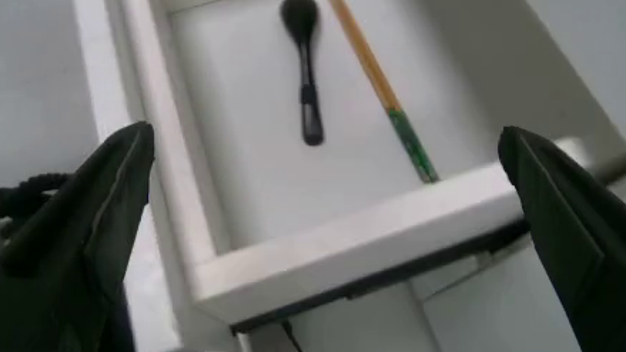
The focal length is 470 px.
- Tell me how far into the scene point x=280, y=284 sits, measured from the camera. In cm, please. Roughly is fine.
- ~27cm
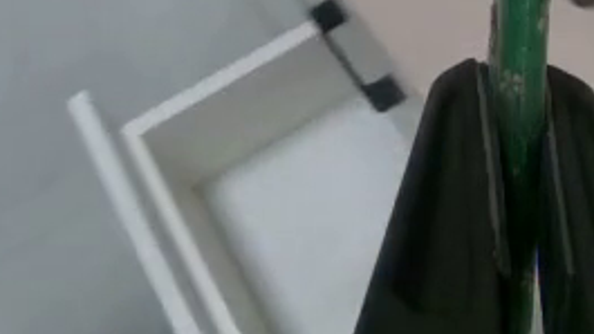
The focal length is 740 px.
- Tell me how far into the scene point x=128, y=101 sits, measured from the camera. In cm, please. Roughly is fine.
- ~136cm
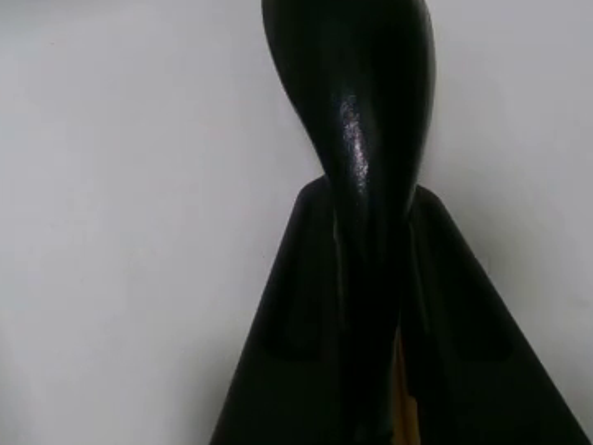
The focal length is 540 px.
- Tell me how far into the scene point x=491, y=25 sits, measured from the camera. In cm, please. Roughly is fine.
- ~15cm
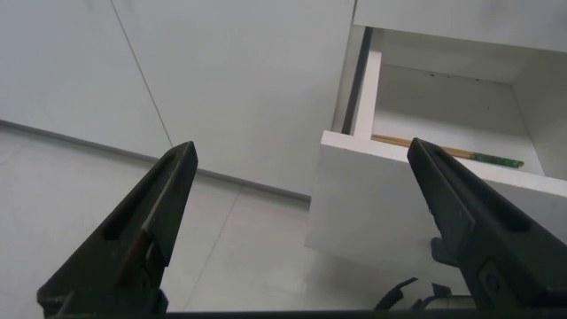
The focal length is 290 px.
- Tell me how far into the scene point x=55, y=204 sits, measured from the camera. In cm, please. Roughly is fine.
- ~74cm
